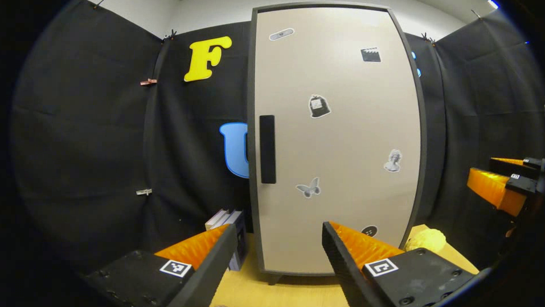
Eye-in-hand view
<question>how much further is the point at (249,265) than the point at (270,110) from the cam
Use meters.</question>
<answer>0.219 m</answer>
<question>how much further is the point at (225,34) than the point at (406,141) from the cam
Use meters.</question>
<answer>0.524 m</answer>
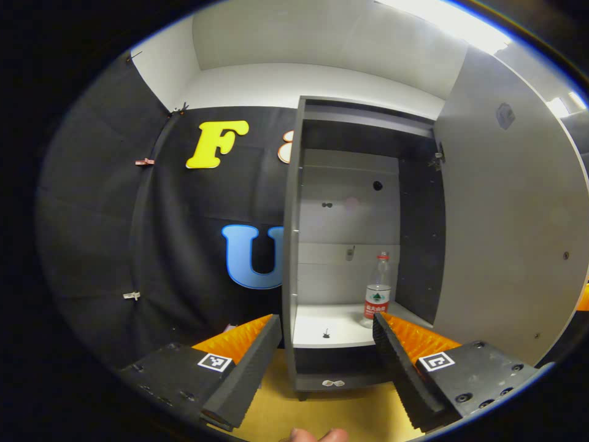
<question>how much further is the point at (315,296) than the point at (415,208) from the cam
Use meters.</question>
<answer>0.093 m</answer>
<question>how much further is the point at (255,288) than the point at (359,171) from the cam
Use meters.</question>
<answer>0.112 m</answer>
